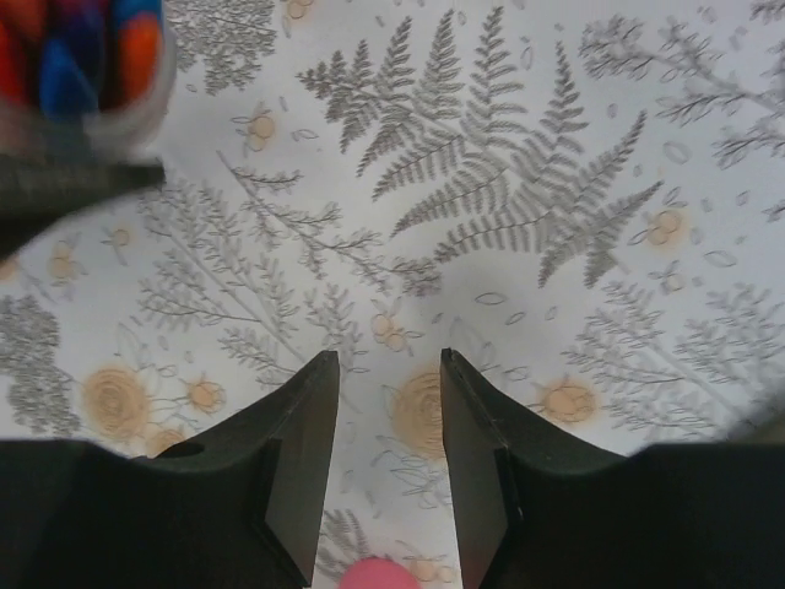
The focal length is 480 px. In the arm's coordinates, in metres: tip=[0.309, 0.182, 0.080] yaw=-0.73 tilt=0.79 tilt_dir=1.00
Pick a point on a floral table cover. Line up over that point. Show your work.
Floral table cover: at (532, 187)
Spot straight below the gripper: (415, 328)
Offset right in the picture ~ 0.049 m
Offset up in the picture ~ 0.060 m
Picture right, in the arm's axes = (cos(yaw), sin(yaw)) = (cos(-0.73), sin(-0.73)) = (0.745, -0.667)
Picture up, in the arm's axes = (-sin(yaw), cos(yaw)) = (0.667, 0.745)
Move = offset right * picture right + offset up * picture up = 0.049 * (0.745, -0.667) + 0.060 * (0.667, 0.745) = (0.077, 0.012) m
Goal = tip + move = (0.309, 0.182) + (0.077, 0.012) = (0.386, 0.194) m
Length of the move = sqrt(0.077**2 + 0.012**2) = 0.078 m
Lined up before moving (within 0.02 m)? 0.078 >= 0.02, so no
